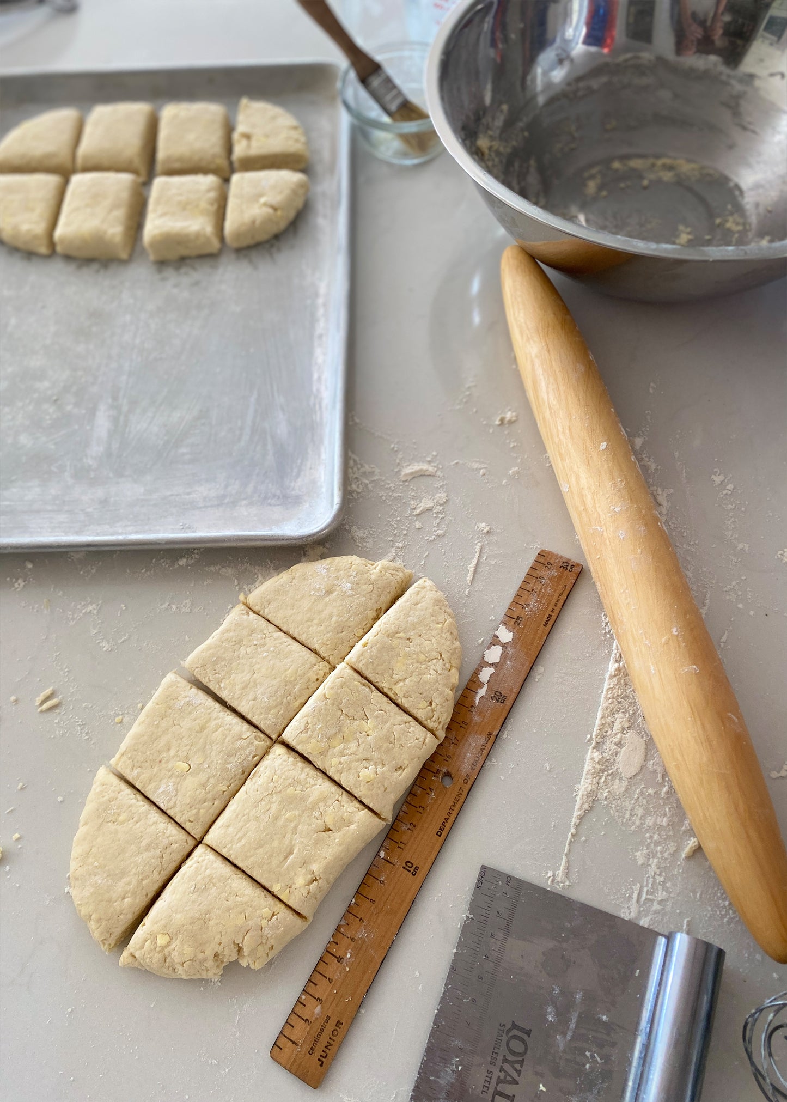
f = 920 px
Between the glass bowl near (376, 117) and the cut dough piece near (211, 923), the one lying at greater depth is the glass bowl.
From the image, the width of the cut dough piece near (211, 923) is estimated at 69 millimetres.
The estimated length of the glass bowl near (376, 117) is 80 millimetres.
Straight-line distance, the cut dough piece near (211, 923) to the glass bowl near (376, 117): 523 millimetres.
